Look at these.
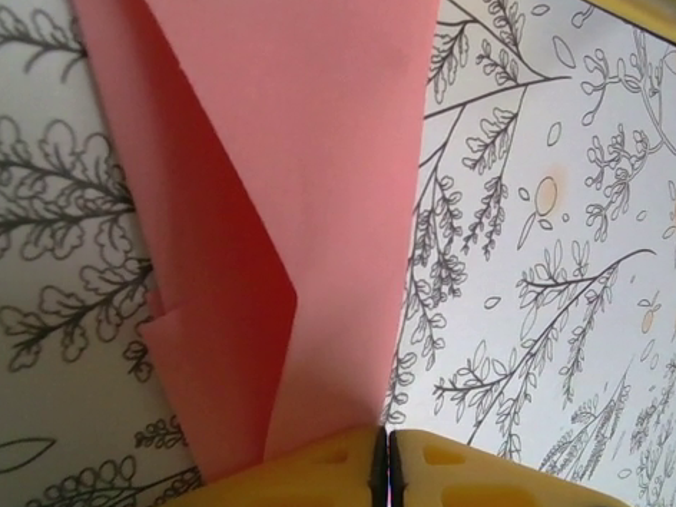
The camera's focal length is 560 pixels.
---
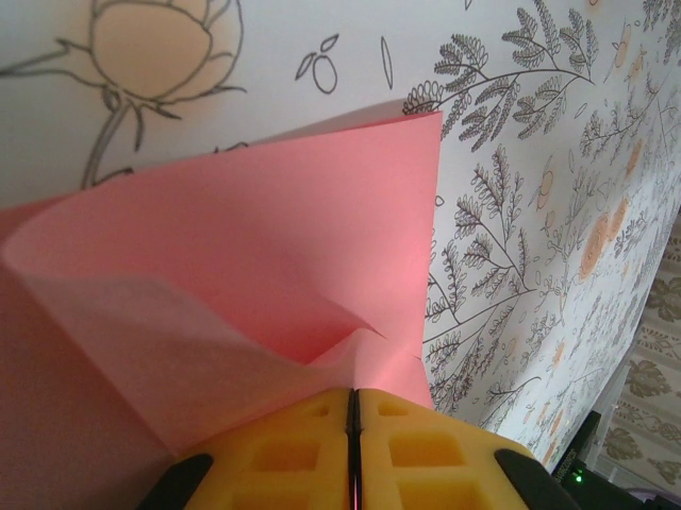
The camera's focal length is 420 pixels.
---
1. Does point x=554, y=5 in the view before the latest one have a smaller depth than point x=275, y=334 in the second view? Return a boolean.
False
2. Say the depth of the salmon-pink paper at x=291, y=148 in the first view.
7.3cm.
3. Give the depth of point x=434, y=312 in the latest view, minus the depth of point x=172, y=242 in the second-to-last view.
4.6cm.
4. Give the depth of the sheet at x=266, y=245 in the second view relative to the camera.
6.4cm.
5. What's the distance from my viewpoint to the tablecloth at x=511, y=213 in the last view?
13.0cm.
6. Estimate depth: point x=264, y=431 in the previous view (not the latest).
7.8cm.
